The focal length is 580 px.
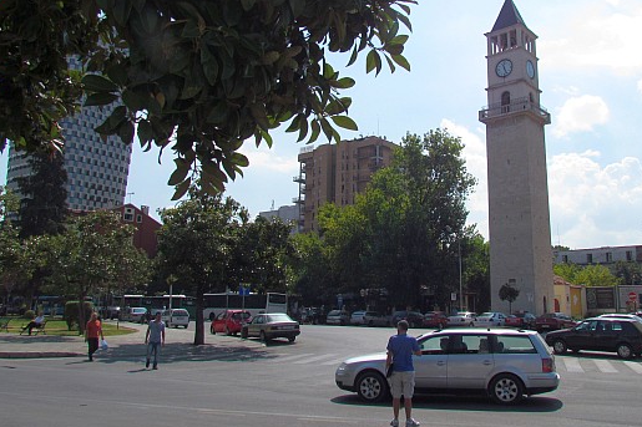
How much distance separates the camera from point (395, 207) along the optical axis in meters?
64.4

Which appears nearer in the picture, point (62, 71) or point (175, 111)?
point (175, 111)

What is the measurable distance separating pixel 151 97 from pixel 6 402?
10804mm

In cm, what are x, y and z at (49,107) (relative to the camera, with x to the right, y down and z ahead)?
(-207, -81, 443)

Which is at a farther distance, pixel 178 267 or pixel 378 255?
pixel 378 255

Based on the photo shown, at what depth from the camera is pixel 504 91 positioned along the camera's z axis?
66910 mm

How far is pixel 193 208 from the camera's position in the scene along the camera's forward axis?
28.2 metres

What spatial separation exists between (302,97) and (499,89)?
225 feet

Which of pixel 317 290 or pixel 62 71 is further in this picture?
pixel 317 290

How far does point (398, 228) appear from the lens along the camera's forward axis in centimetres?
6058

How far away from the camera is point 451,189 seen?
228 feet

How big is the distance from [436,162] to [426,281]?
16635 mm

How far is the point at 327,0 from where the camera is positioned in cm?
302

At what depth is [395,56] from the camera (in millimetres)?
3504

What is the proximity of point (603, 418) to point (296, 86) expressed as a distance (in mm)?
9871

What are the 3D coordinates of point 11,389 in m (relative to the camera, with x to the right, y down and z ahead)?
(-6.98, 3.97, 13.22)

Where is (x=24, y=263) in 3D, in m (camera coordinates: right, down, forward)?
(-18.13, 3.05, 35.69)

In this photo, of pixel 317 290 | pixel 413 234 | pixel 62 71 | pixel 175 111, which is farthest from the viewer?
pixel 317 290

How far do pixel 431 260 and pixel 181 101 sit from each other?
193 feet

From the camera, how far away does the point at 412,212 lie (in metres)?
61.3

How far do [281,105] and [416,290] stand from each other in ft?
196

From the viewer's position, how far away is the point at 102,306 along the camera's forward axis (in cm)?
6524

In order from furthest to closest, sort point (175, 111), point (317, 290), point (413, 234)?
point (317, 290) → point (413, 234) → point (175, 111)
